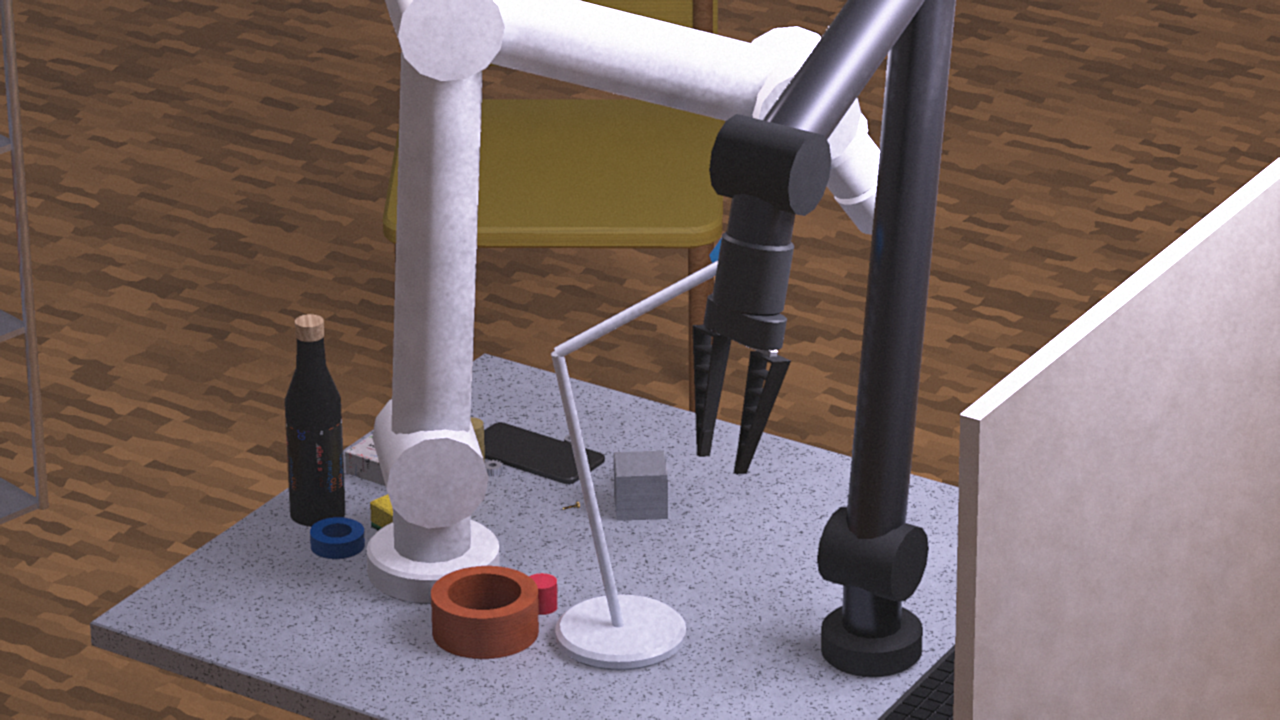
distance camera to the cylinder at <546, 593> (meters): 5.1
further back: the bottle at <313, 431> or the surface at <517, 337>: surface at <517, 337>
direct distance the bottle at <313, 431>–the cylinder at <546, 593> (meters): 0.3
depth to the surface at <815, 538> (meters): 5.2
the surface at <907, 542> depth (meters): 4.9
